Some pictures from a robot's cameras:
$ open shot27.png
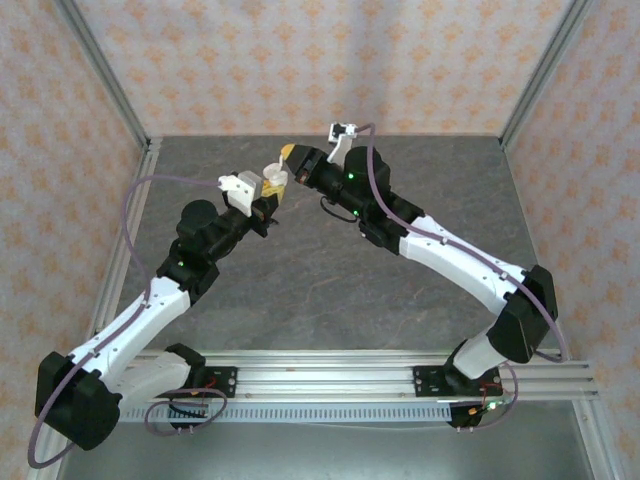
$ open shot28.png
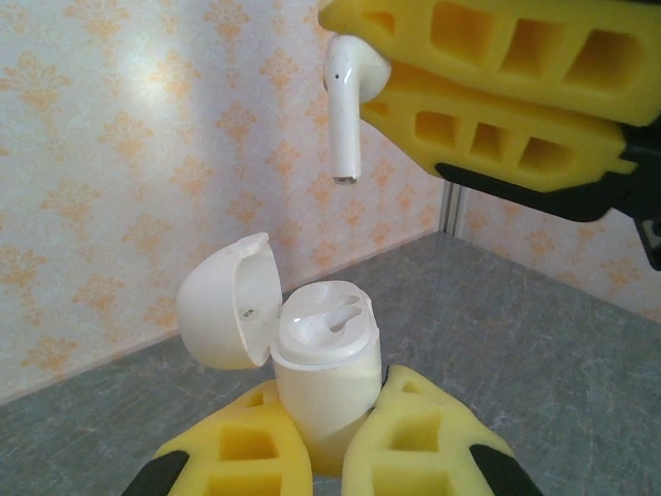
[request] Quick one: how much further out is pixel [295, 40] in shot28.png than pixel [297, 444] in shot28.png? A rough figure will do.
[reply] It's 20 in deeper.
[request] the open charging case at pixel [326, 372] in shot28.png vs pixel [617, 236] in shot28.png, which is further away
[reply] Looks like pixel [617, 236] in shot28.png.
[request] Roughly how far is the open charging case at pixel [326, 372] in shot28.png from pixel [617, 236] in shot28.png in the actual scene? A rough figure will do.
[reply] Close to 31 in.
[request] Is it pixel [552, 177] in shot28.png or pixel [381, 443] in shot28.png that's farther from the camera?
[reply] It would be pixel [552, 177] in shot28.png.
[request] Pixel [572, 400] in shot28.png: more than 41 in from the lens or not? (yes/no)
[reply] No
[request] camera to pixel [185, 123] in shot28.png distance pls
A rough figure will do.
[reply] I'd say 20 in.
